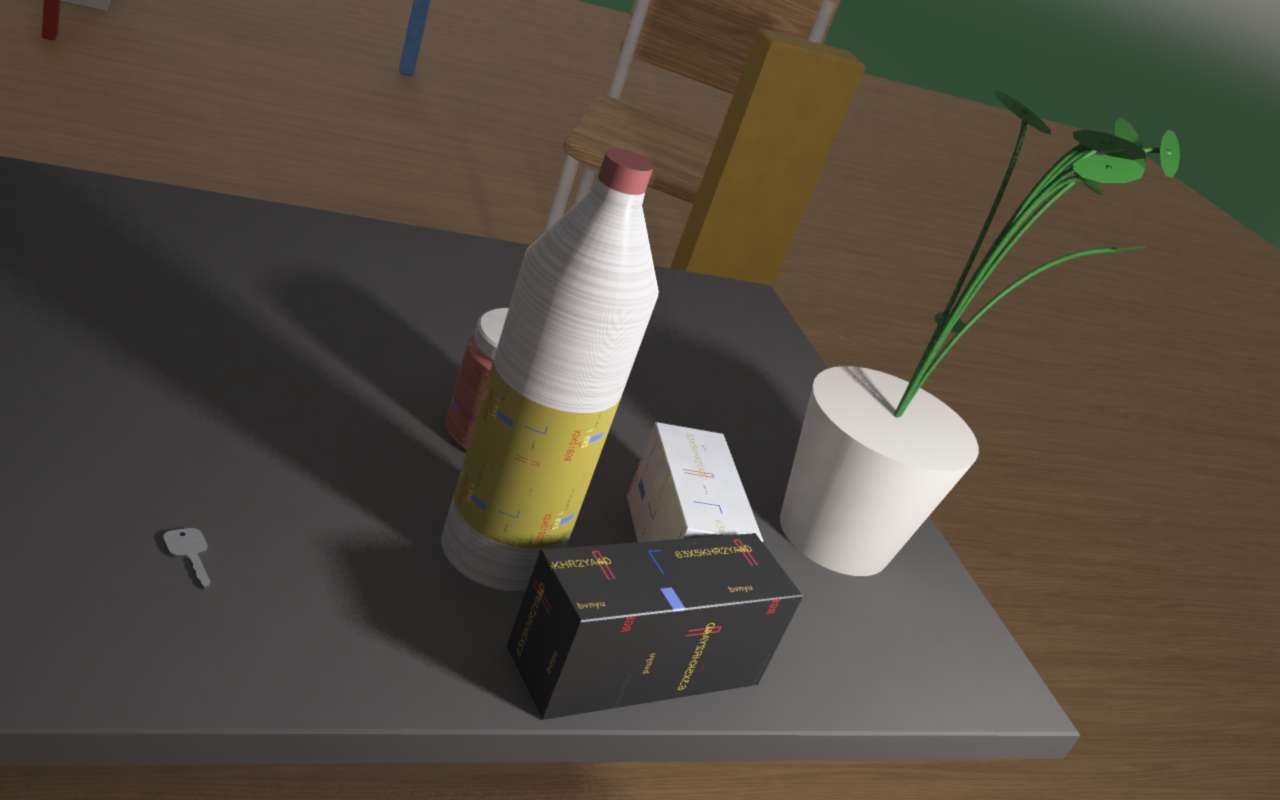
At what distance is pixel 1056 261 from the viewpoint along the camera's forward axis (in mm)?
943

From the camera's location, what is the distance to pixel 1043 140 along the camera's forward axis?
5852 millimetres

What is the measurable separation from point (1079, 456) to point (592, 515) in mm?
2362

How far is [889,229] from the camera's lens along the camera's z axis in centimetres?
400.9

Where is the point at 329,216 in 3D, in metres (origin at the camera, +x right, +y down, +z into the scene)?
(-0.318, -0.188, 1.222)

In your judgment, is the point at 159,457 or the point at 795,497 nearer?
the point at 159,457

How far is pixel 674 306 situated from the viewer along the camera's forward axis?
130.0 centimetres

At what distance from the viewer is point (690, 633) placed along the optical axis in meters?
0.760

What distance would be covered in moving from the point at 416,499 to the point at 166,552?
0.609ft

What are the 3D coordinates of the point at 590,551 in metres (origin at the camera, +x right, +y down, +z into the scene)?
(-0.031, 0.096, 0.760)

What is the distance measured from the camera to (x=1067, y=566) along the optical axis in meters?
2.538

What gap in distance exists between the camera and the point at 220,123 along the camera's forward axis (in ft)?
10.024

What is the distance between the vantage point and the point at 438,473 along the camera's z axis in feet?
3.026

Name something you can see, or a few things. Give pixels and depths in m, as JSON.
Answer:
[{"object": "key", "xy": [188, 550], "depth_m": 0.767}, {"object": "box", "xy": [649, 621], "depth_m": 0.733}]

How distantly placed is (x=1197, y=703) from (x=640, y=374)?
1.650m

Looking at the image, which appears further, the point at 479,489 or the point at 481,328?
the point at 481,328

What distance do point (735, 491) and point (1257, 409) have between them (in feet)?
10.947

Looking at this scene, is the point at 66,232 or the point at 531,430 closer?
the point at 531,430
